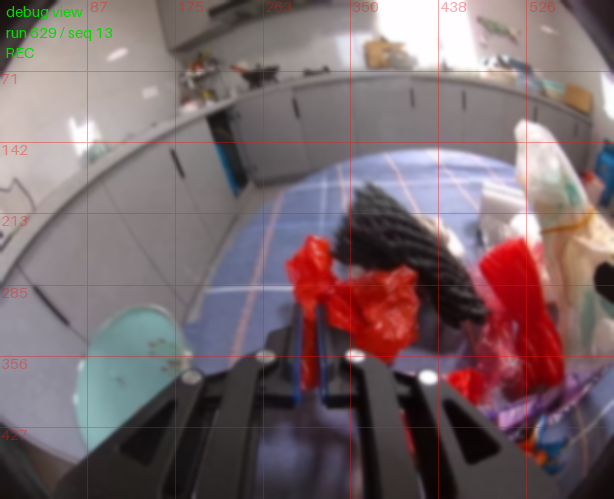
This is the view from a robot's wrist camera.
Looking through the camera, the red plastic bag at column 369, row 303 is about 11.1 cm away.
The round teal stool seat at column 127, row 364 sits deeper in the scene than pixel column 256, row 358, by 17.7 cm.
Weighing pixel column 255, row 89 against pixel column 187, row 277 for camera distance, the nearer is pixel column 187, row 277.
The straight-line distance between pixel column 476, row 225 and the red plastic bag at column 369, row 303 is 21.4 cm.
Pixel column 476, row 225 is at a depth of 22.7 cm.
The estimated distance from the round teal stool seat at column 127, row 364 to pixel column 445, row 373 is 40.1 cm.
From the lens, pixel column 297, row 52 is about 149.3 cm away.
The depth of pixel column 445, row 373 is 12.6 cm.
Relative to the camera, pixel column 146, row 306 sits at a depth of 24.3 cm.
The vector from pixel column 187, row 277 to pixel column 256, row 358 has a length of 102.6 cm.
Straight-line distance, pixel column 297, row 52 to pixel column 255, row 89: 66.5 cm.
